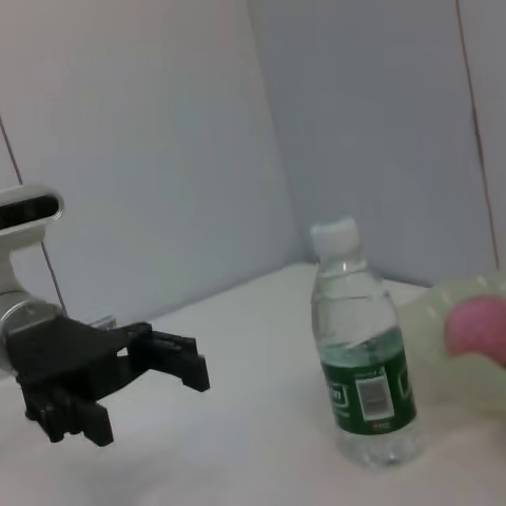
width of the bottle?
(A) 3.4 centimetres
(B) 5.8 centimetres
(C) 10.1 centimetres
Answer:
(B) 5.8 centimetres
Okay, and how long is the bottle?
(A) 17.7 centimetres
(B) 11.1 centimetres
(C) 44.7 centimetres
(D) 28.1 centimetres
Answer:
(A) 17.7 centimetres
